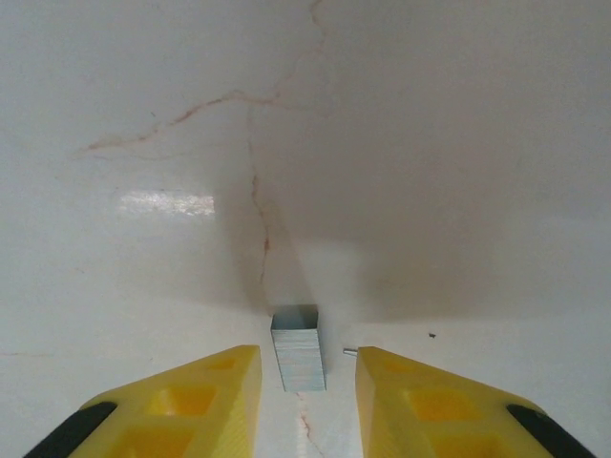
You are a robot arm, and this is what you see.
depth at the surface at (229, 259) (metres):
0.094
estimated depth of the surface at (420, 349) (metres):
0.106
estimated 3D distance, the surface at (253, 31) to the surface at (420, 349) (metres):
0.090
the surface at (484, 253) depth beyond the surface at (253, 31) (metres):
0.022
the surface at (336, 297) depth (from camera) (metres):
0.098
